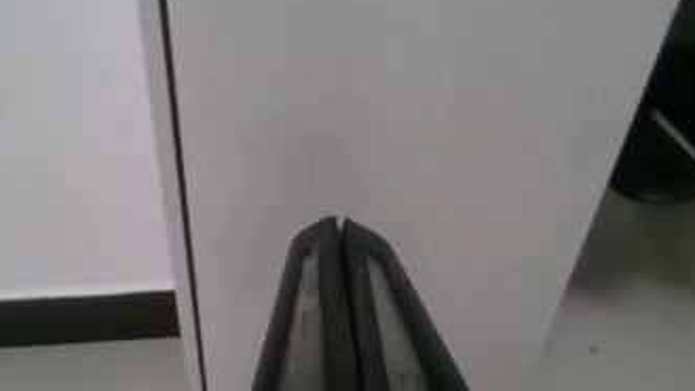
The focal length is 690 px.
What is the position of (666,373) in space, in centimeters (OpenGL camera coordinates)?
(29.3, -16.5, -65.0)

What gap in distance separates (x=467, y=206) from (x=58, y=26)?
394 millimetres

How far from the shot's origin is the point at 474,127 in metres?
0.365

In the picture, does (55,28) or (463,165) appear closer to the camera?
(463,165)

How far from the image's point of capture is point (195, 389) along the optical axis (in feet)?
1.441

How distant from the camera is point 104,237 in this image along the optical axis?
0.721 meters

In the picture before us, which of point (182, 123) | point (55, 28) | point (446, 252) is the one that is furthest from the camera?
point (55, 28)

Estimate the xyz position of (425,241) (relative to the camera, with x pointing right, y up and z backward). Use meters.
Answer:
(0.044, -0.028, -0.407)

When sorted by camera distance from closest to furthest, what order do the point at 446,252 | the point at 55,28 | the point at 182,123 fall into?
the point at 182,123, the point at 446,252, the point at 55,28

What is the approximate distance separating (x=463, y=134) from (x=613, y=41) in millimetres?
81

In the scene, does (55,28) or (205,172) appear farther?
(55,28)

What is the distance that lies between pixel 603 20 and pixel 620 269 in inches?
18.45

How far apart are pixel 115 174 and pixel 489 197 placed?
419 millimetres

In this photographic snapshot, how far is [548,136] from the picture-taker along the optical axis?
1.246 ft

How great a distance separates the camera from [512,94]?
358mm

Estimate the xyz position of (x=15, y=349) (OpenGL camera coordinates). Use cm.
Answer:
(-39.4, -18.2, -77.3)

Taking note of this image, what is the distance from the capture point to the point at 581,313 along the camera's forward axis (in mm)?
696

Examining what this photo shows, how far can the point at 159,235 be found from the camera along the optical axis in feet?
2.399

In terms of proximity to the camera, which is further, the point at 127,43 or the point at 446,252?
the point at 127,43

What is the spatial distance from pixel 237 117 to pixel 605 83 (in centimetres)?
18.5

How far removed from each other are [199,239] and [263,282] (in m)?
0.051

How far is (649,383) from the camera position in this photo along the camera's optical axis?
0.640 metres

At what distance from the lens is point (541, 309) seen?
468mm
